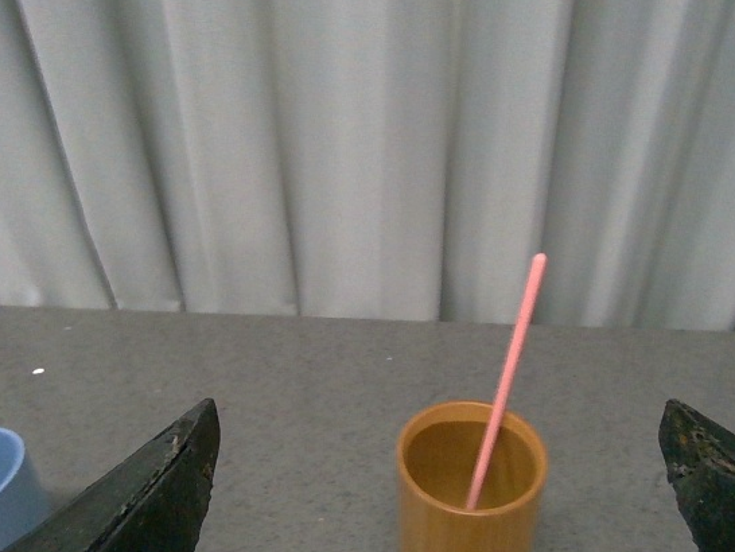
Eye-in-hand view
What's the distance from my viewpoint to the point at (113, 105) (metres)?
0.537
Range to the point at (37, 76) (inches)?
20.2
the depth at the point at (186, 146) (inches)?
20.6
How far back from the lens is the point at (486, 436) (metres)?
0.286
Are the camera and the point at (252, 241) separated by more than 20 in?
yes
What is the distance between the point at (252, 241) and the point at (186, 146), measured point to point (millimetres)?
127
